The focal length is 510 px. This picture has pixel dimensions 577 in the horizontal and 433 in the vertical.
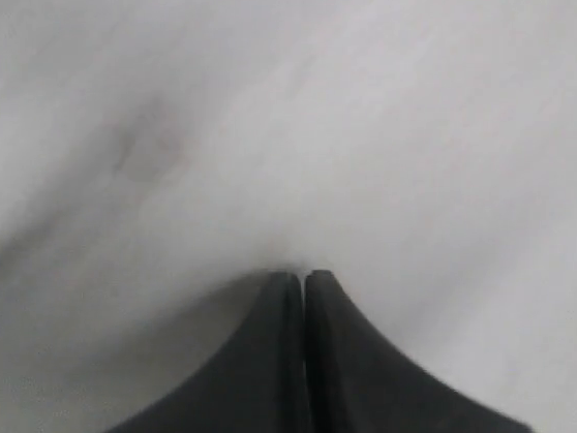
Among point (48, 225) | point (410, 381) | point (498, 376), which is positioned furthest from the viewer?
point (498, 376)

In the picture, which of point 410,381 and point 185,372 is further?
point 185,372

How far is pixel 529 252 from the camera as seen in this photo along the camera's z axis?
15.8 cm

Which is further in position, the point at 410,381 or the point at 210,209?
the point at 210,209

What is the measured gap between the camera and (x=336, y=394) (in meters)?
0.068

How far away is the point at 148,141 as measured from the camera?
0.111 meters

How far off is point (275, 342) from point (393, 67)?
75 millimetres

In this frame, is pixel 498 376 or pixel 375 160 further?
pixel 498 376

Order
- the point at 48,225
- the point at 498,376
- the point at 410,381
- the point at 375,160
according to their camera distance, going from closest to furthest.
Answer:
the point at 410,381
the point at 48,225
the point at 375,160
the point at 498,376

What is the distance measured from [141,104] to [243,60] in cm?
2.4

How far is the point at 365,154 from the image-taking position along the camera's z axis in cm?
12.9

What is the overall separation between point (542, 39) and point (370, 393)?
0.373 ft

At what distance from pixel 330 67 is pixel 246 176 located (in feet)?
0.106

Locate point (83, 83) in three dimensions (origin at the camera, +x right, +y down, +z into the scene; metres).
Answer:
(-0.041, -0.027, 0.103)

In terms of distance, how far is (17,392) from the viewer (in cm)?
11.9

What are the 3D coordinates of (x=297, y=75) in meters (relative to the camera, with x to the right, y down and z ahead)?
(0.002, -0.033, 0.117)

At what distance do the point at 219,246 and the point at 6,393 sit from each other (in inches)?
2.25

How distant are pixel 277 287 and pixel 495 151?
7.8cm

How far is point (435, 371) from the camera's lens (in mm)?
160

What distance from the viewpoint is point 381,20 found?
0.119m

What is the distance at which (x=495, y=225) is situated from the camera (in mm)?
151

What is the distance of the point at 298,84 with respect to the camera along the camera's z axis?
118 millimetres

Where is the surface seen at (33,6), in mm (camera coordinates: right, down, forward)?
(-48, -40, 96)
